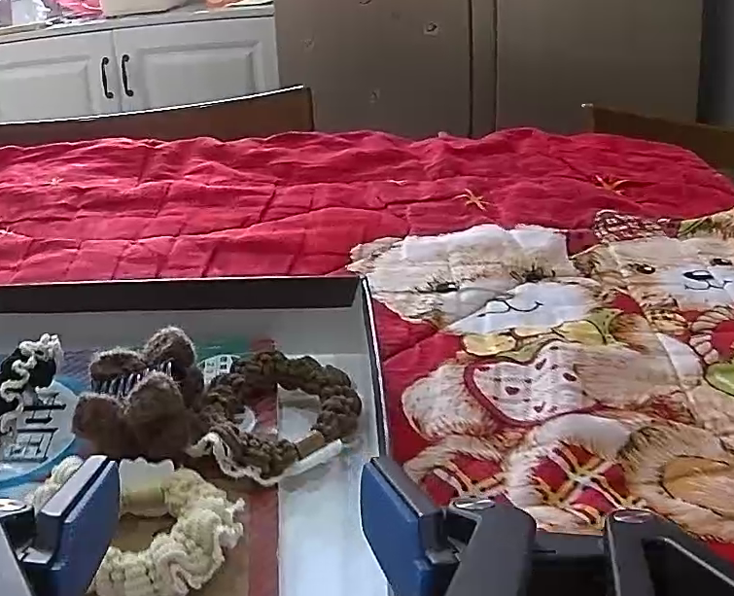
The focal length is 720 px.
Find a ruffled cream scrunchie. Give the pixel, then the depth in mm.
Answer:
(165, 544), 204 mm

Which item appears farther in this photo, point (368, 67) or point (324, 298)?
point (368, 67)

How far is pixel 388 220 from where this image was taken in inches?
19.42

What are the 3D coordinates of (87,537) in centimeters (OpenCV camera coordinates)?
(-4.1, 3.6, 9.9)

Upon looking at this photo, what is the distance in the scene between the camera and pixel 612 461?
0.275m

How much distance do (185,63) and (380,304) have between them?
1578 millimetres

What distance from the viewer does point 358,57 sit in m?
1.415

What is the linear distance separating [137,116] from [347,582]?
75.7cm

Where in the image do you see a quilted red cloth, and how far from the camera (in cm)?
(209, 199), 53.4 cm

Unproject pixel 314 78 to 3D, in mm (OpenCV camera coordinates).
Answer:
(-99, -449, 1437)

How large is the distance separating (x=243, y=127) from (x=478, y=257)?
0.481m

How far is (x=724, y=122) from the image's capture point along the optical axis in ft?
4.664

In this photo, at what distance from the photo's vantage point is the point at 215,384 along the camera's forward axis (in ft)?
0.955

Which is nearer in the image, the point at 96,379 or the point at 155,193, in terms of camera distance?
the point at 96,379

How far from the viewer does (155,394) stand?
25.0 cm

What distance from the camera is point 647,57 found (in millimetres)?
1402

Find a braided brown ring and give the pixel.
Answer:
(297, 408)

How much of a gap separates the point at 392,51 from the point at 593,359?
1.200 m

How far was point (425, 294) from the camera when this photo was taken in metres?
0.404

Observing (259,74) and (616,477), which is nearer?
(616,477)
